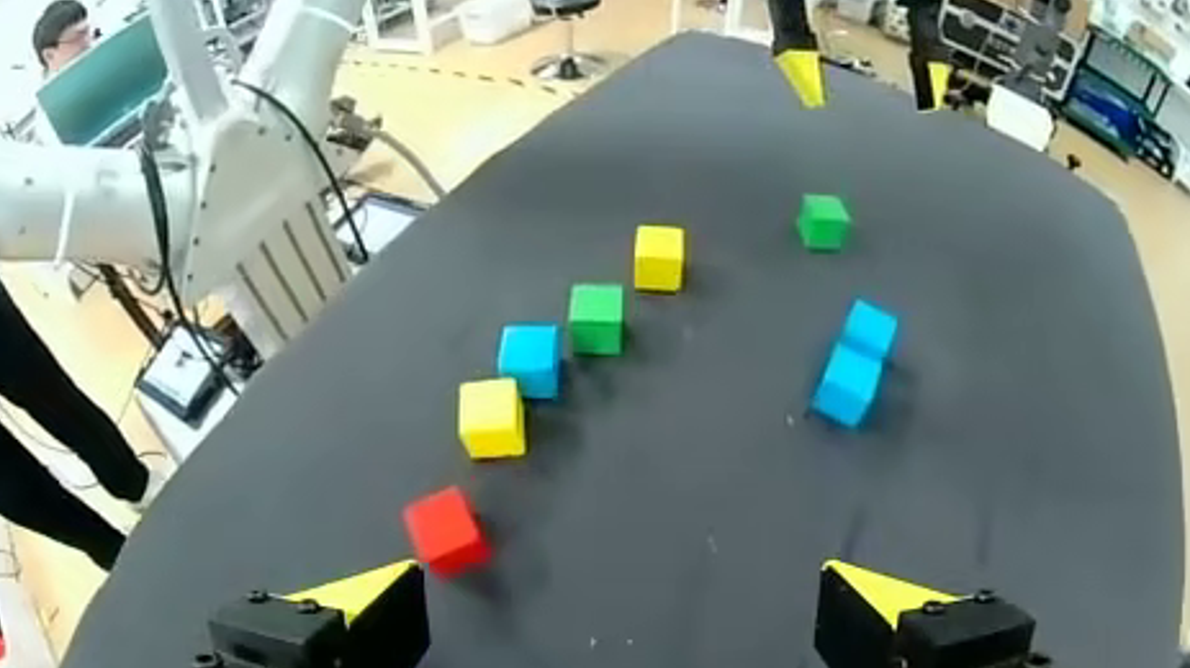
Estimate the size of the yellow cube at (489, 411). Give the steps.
Actual size ≈ 3.9 cm
Opposite edges: (488, 382), (493, 456)
Size in the image = √((493 − 488)² + (456 − 382)²) = 74 px
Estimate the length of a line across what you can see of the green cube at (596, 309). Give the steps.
Actual size ≈ 3.9 cm
Opposite edges: (596, 286), (596, 353)
Size in the image = 353 − 286 = 67 px
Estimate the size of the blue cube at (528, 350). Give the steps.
Actual size ≈ 4.0 cm
Opposite edges: (527, 396), (530, 324)
Size in the image = √((530 − 527)² + (396 − 324)²) = 72 px
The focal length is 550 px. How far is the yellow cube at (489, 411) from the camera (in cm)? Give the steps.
Distance = focal length × actual size ÷ size in the image = 550 × 3.9 ÷ 74 = 29.0 cm
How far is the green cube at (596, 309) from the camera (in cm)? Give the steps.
Distance = focal length × actual size ÷ size in the image = 550 × 3.9 ÷ 67 = 32.0 cm
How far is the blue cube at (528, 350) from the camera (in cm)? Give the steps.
Distance = focal length × actual size ÷ size in the image = 550 × 4.0 ÷ 72 = 30.6 cm
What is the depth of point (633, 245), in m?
0.39
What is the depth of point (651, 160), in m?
0.45
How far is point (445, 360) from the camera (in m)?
0.33
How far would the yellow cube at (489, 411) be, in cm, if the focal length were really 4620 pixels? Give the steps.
Distance = focal length × actual size ÷ size in the image = 4620 × 3.9 ÷ 74 = 243.5 cm
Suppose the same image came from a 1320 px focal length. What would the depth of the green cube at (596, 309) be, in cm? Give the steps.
Distance = focal length × actual size ÷ size in the image = 1320 × 3.9 ÷ 67 = 76.8 cm
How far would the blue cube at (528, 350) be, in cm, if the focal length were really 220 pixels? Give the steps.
Distance = focal length × actual size ÷ size in the image = 220 × 4.0 ÷ 72 = 12.2 cm
